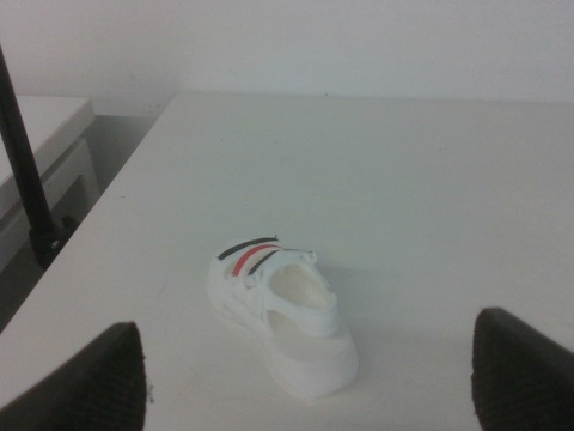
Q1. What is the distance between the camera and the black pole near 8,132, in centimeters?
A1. 45.1 centimeters

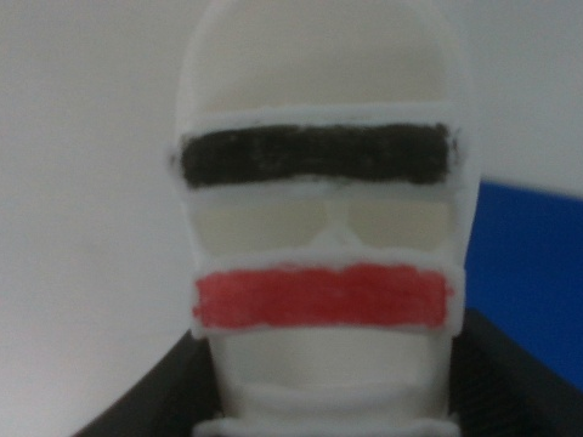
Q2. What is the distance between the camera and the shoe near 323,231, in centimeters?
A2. 8.2 centimeters

